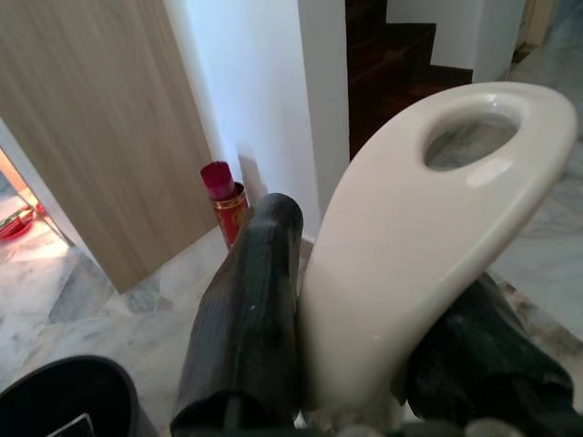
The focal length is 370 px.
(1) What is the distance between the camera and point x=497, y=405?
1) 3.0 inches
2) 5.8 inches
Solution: 1
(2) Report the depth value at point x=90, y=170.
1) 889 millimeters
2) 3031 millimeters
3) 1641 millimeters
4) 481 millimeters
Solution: 1
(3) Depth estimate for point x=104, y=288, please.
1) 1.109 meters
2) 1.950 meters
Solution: 1
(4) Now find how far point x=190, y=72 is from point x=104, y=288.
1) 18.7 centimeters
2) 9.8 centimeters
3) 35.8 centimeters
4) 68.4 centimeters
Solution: 4
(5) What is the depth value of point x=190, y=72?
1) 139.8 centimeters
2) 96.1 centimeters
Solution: 2
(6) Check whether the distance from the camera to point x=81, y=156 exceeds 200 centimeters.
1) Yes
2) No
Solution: 2
